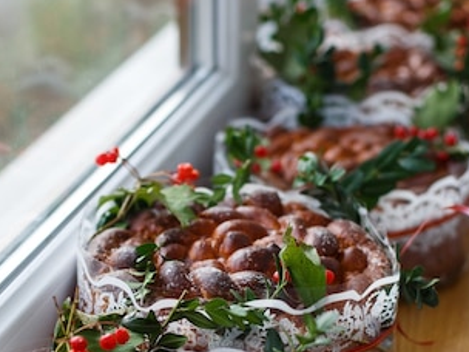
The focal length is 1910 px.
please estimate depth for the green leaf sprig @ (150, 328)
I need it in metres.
Approximately 1.19 m.
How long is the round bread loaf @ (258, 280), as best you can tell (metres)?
Approximately 0.22 m.
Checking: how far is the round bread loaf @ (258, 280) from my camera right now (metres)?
Approximately 1.25 m.
